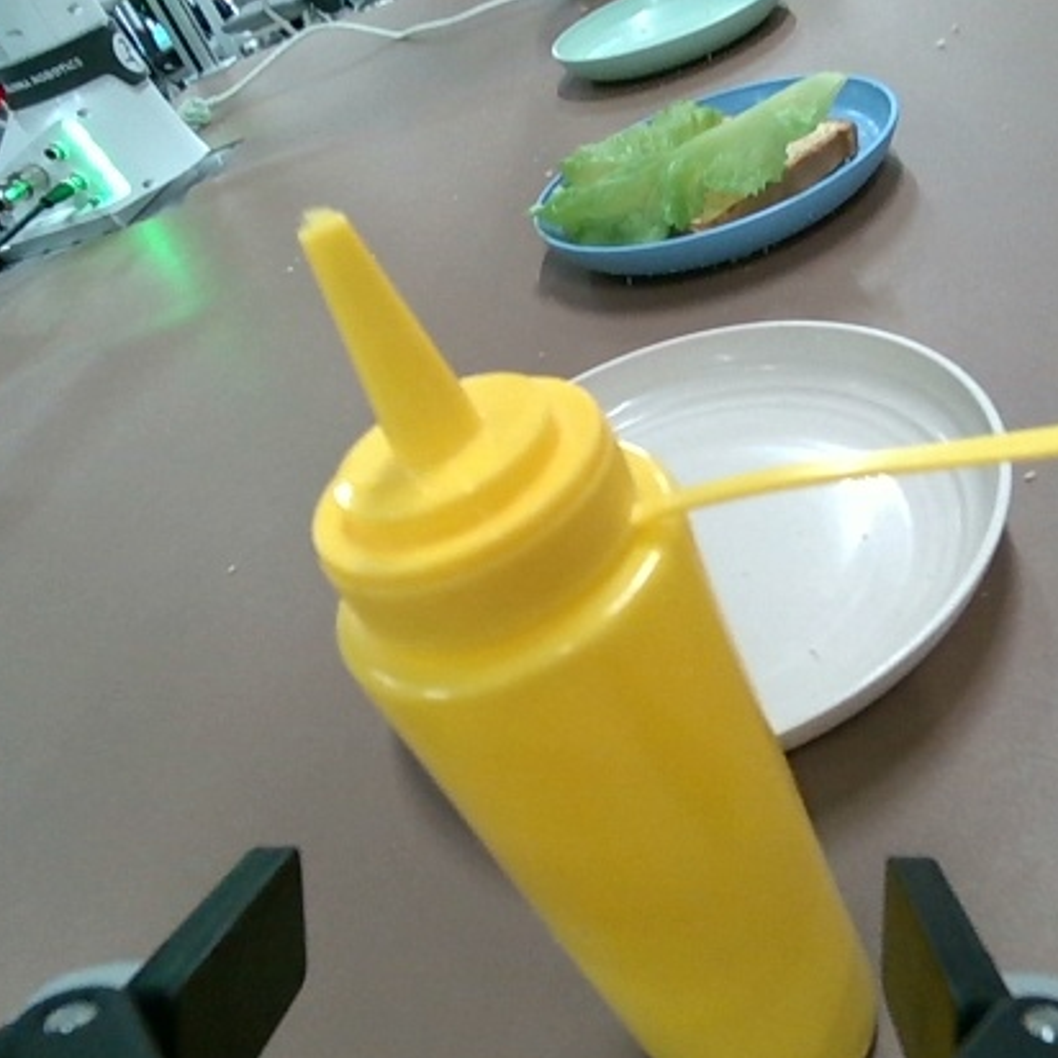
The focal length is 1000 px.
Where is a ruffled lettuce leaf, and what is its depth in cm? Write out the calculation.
Position in the image: (638, 191)
Edges: (542, 219), (815, 128)
Span in the image = sqrt((815 - 542)^2 + (219 - 128)^2) = 288 px
Actual span: about 14.5 cm
Distance = focal length * actual span / span in the image = 1000 * 14.5 / 288 = 50.3 cm
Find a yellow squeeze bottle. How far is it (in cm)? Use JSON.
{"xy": [527, 625], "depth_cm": 10.6}
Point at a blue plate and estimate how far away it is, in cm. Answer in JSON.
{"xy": [864, 101], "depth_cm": 53.1}
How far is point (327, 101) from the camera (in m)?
1.081
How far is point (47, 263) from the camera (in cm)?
93.3
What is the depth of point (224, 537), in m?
0.432
